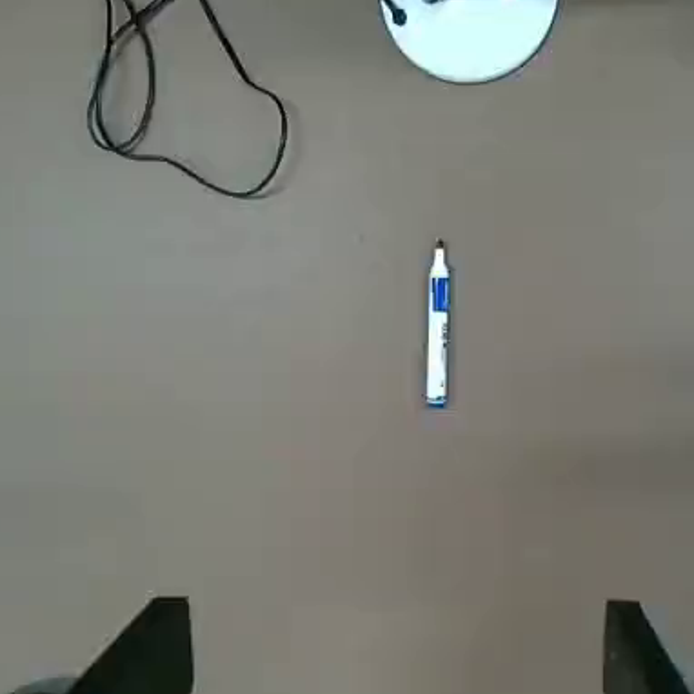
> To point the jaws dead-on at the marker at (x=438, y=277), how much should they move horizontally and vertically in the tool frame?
Move 1 millimetre to the right and 83 millimetres up.
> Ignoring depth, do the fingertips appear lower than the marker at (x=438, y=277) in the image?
Yes.
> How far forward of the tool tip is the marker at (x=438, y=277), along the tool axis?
The marker at (x=438, y=277) is 435 millimetres ahead.
